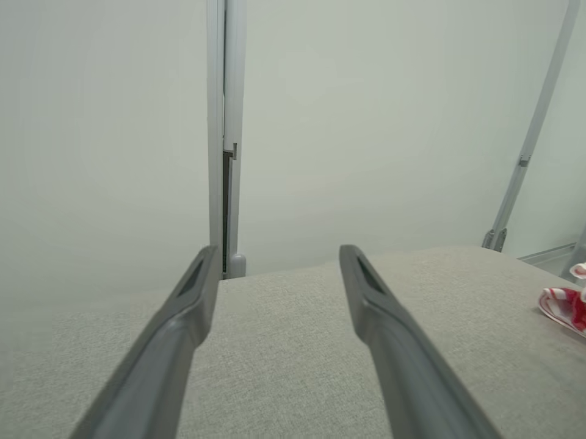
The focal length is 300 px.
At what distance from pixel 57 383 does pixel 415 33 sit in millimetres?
884

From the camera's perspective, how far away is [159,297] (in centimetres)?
34.8

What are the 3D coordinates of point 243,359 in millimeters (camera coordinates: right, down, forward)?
(-44, 123, 256)

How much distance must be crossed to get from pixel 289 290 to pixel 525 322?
0.284 m

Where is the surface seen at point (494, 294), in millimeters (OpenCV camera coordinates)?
(279, 104, 412)

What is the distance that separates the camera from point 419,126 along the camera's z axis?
2.670 ft

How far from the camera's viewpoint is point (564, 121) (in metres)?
1.027

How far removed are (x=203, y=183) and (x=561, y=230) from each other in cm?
152.7

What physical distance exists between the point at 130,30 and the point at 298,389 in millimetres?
587

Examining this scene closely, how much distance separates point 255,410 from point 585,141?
1.469 m

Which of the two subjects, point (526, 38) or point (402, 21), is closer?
point (402, 21)

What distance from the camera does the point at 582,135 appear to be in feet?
3.531

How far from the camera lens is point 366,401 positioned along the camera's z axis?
8.88 inches

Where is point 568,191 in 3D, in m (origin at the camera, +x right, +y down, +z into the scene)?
(1.086, -0.110, 1.176)

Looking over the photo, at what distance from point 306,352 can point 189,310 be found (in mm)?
224

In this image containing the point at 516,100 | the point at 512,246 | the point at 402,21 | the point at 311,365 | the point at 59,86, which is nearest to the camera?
the point at 311,365

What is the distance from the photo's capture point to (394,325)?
7.2 centimetres

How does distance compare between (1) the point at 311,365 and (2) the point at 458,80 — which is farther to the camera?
(2) the point at 458,80

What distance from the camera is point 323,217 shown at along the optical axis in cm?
79.6

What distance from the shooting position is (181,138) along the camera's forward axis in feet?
1.918

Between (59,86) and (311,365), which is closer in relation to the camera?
(311,365)

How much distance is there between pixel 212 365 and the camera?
0.247 metres

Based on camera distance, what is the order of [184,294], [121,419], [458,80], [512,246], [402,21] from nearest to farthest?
[121,419], [184,294], [402,21], [458,80], [512,246]
